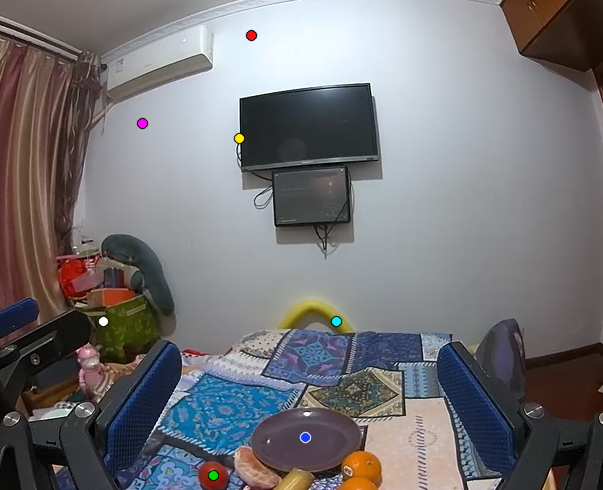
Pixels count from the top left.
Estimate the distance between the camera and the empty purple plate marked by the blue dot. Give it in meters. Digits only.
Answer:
0.48
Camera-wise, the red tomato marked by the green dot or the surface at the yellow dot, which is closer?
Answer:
red tomato marked by the green dot
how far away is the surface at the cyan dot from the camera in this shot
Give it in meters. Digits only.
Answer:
1.60
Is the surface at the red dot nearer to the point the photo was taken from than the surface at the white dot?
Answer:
No.
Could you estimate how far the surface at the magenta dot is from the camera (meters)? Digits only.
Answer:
1.79
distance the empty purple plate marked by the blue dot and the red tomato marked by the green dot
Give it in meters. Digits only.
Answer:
0.19
